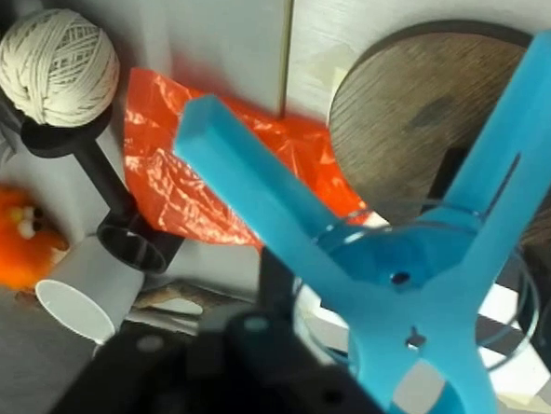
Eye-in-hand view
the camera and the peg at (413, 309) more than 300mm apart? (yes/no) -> No
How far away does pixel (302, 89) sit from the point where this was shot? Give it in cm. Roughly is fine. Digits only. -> 43
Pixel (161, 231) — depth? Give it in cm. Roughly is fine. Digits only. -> 59
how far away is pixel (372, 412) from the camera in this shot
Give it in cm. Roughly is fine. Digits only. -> 9
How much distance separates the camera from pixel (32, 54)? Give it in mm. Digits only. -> 431
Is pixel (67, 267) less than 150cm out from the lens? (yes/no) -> Yes
